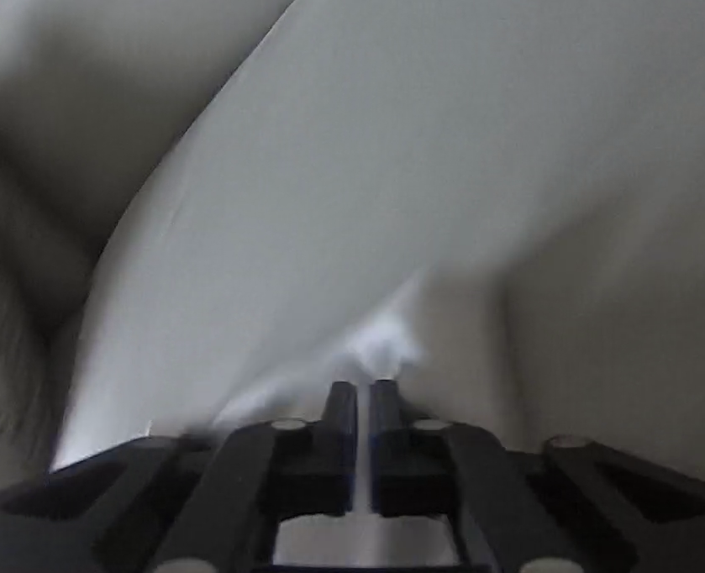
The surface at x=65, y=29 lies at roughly 50.4cm from the camera.
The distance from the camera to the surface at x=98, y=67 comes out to 52.2cm.
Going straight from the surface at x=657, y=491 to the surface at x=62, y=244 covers 74.4cm.
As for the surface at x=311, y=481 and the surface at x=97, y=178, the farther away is the surface at x=97, y=178.
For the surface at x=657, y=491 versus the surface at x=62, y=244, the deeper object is the surface at x=62, y=244.
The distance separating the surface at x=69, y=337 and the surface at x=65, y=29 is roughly 33.0cm.
